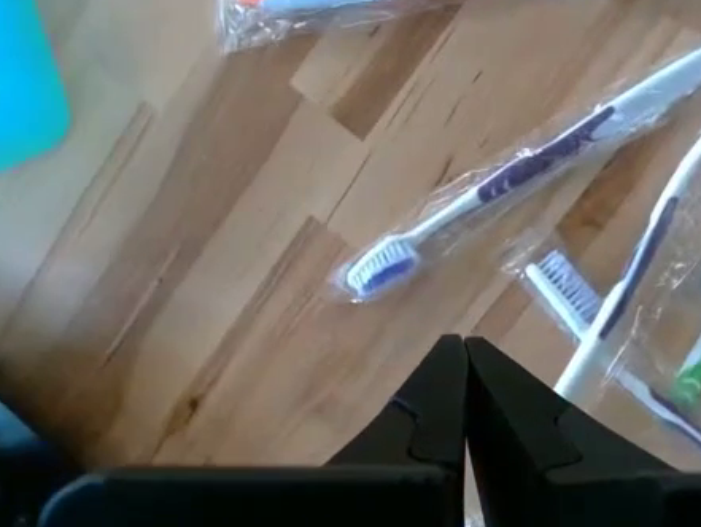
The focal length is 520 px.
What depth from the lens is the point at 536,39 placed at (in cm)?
20.6

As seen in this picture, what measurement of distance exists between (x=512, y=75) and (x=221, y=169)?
0.136 metres

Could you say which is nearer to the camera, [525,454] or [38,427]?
[525,454]

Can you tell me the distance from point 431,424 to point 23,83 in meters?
0.247

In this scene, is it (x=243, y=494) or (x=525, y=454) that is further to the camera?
(x=525, y=454)

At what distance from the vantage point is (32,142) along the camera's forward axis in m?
0.256

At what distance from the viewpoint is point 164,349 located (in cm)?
25.6

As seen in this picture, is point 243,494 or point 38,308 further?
point 38,308

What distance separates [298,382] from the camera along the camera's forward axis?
239 millimetres

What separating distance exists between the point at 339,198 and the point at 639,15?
0.144 m

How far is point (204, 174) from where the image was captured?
0.247 m

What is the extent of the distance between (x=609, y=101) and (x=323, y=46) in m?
0.124

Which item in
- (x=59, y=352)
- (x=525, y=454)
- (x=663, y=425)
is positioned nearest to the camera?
(x=525, y=454)

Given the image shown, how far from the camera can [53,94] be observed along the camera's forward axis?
10.02 inches

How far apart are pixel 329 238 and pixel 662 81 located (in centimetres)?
15.0

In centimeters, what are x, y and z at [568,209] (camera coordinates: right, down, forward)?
(9.0, -2.2, 20.3)

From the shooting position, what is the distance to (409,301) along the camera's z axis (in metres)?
0.224

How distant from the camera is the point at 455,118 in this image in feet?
0.710

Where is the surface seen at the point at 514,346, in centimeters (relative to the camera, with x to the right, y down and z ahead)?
(7.0, 3.5, 21.3)

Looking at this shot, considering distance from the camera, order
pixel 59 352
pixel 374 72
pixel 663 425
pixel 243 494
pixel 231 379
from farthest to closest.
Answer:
pixel 59 352
pixel 231 379
pixel 374 72
pixel 663 425
pixel 243 494

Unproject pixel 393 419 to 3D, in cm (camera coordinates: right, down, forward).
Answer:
(0.6, 2.1, 6.8)

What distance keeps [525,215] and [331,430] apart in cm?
12.9

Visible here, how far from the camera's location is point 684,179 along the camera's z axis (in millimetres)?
186
